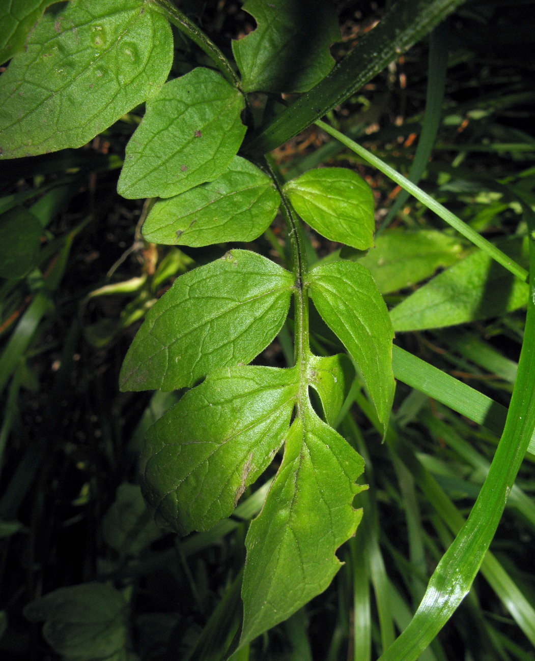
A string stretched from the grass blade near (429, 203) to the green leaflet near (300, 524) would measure 8.3 centimetres.
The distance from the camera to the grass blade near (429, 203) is 16.0 centimetres.
